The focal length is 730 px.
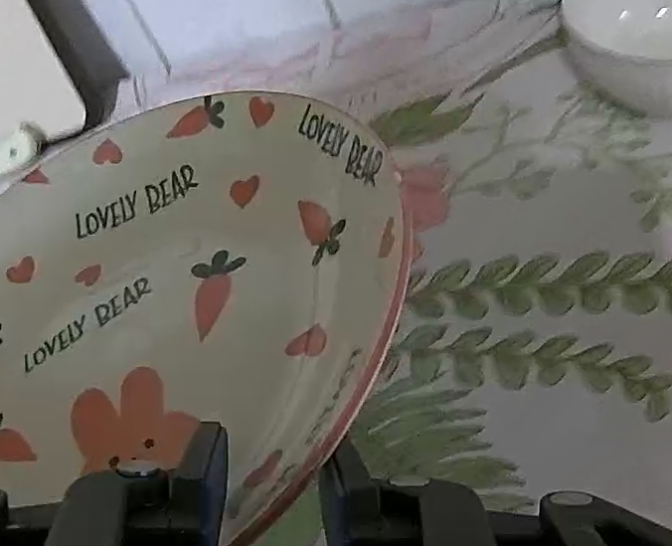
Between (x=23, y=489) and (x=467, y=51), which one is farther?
(x=467, y=51)

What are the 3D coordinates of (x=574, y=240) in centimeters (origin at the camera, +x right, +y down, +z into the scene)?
(11.2, -1.5, 33.7)

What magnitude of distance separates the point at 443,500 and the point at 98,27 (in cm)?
57.3

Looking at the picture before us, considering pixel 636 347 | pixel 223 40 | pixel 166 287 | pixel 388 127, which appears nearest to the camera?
pixel 166 287

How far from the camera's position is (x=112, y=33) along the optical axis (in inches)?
22.73

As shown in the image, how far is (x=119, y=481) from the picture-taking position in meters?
0.09

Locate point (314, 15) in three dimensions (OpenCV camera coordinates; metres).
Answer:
(-0.014, -0.197, 0.547)

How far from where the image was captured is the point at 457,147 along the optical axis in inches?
16.07

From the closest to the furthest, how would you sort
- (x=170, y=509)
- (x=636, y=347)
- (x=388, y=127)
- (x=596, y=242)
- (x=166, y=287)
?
(x=170, y=509), (x=166, y=287), (x=636, y=347), (x=596, y=242), (x=388, y=127)

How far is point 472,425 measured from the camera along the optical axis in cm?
29.4

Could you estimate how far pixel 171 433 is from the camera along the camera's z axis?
0.19 meters

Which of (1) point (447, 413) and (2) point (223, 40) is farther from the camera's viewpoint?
(2) point (223, 40)

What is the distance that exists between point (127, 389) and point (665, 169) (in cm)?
27.8

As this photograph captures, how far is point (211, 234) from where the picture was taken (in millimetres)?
222

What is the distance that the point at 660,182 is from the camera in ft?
1.12

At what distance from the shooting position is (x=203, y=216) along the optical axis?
0.741 ft

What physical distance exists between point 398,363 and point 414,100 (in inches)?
7.63

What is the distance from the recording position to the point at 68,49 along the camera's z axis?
540mm

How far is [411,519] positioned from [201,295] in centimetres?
12.9

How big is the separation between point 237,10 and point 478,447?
0.40 meters

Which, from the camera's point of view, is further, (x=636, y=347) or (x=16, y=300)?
(x=636, y=347)

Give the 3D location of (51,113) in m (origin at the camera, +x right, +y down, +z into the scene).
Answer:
(-0.231, -0.132, 0.569)

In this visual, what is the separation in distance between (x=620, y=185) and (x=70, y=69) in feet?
1.37
